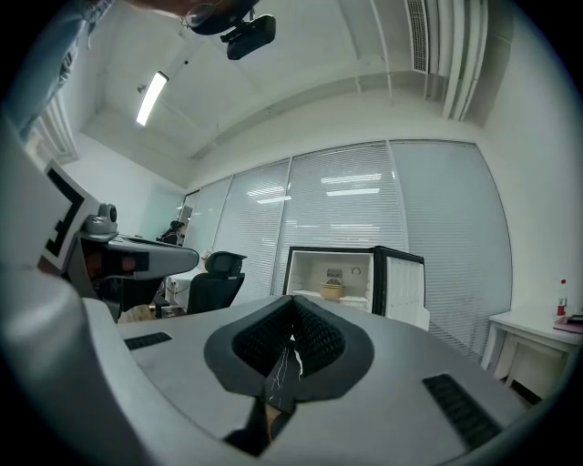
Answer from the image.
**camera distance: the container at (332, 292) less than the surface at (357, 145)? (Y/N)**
Y.

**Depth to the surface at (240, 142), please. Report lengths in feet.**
7.6

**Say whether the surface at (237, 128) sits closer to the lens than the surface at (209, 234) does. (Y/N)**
N.

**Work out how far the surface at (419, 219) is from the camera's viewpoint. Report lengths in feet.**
2.7

